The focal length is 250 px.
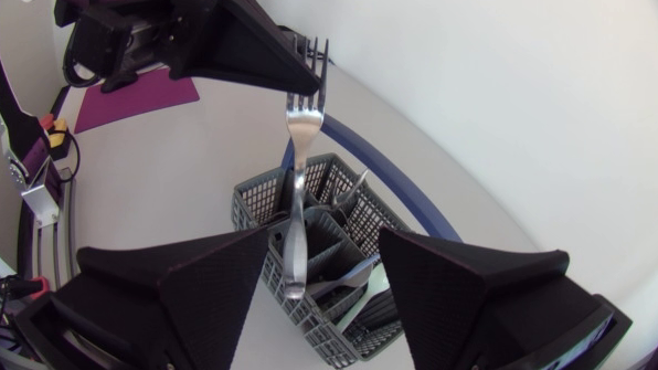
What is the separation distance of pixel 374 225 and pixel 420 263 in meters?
0.239

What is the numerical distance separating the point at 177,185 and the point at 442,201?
1.751ft

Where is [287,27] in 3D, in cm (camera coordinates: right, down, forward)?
(-20.8, -78.6, 106.6)

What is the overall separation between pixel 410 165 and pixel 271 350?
494mm

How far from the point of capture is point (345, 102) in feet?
2.339

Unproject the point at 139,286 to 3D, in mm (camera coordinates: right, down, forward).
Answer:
(-40, 22, 39)

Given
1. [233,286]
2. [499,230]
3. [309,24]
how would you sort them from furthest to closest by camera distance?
[309,24], [499,230], [233,286]

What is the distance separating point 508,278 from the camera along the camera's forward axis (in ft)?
0.135

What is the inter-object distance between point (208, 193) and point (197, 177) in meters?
0.042

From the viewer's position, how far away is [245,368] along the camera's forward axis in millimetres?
226

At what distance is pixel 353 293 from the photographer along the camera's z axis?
0.736 feet

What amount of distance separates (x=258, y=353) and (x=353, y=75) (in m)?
0.894

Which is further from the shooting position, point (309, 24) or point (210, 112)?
point (309, 24)

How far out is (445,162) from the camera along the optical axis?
64.1 cm

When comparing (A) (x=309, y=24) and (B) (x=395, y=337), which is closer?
(B) (x=395, y=337)

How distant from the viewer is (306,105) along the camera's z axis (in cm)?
13.8

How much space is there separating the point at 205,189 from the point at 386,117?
21.70 inches

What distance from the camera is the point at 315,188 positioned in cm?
36.4

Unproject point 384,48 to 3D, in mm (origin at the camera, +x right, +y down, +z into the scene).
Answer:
(187, -449, 727)

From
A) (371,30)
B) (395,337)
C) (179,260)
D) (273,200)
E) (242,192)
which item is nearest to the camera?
(179,260)

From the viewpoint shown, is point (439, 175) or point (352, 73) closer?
point (439, 175)

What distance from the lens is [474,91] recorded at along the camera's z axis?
564mm

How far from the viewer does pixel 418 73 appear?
2.208ft
